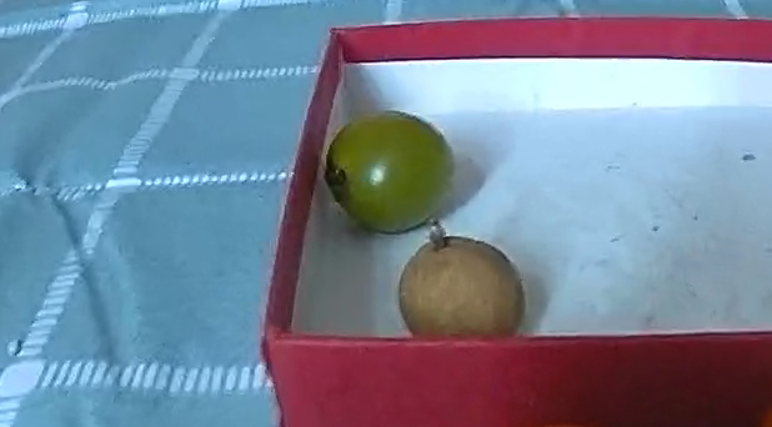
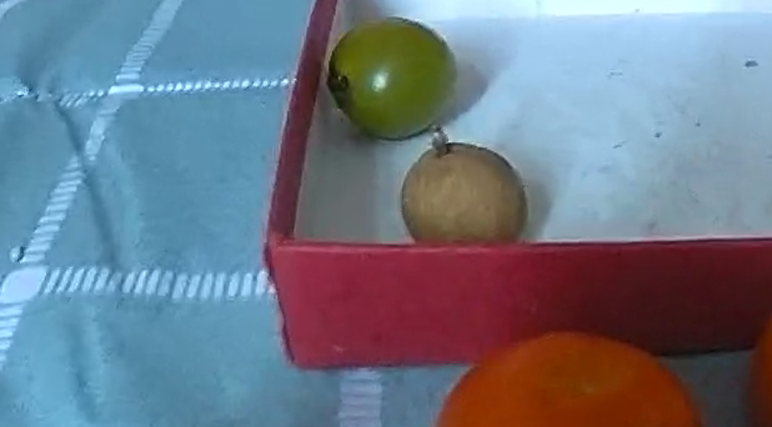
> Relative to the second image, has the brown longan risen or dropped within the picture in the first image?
Dropped
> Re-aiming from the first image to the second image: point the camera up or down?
Down
